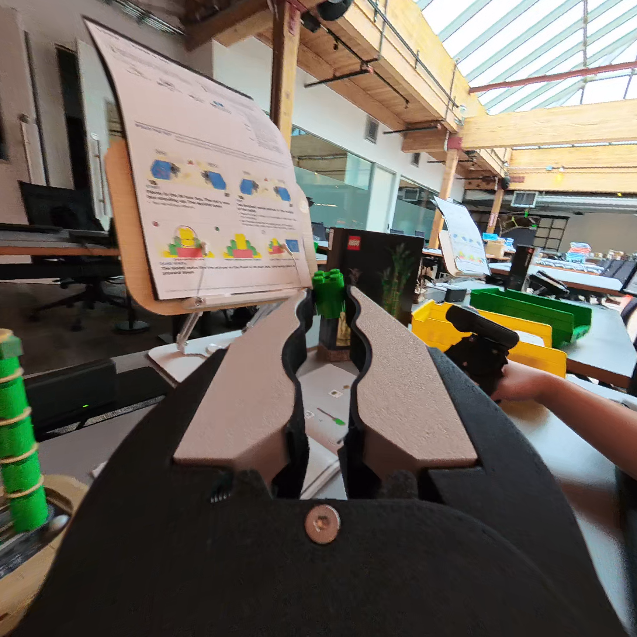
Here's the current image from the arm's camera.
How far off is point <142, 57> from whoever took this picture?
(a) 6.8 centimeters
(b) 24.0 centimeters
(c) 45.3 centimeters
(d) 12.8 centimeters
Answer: (c)
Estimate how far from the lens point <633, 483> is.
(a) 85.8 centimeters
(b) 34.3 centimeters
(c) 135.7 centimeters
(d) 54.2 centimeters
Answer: (b)
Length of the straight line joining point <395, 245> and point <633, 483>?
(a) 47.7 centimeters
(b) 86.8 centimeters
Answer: (a)
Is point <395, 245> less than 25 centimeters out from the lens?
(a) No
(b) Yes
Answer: (a)
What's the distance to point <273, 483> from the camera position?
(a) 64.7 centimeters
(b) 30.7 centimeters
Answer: (b)
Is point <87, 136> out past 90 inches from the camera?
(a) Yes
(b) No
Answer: (a)
